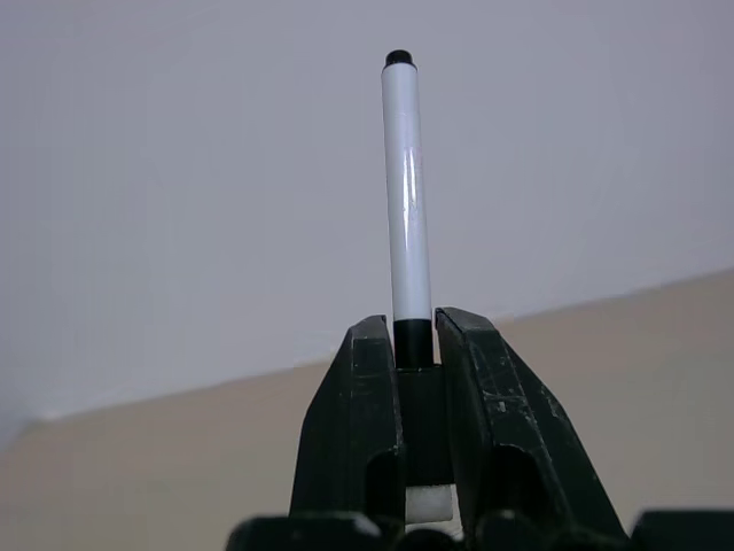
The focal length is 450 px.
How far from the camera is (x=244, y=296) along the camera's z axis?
575 millimetres

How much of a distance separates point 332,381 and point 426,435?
0.023m

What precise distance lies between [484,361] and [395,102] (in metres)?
0.067

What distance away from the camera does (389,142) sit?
10.9 cm

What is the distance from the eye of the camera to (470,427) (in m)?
0.068

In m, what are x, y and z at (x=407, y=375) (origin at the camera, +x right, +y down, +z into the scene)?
(0.008, 0.019, 0.089)

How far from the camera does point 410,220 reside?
0.104 m

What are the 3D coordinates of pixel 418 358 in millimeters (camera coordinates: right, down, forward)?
(11, 17, 95)

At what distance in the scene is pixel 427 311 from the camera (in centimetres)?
10.0

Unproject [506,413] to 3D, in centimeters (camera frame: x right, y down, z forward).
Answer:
(2.0, 1.9, 6.4)

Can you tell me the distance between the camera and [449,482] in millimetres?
82

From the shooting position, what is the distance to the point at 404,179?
0.345 ft

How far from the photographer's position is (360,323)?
0.312 ft

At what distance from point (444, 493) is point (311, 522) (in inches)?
1.65

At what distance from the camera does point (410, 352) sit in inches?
3.78
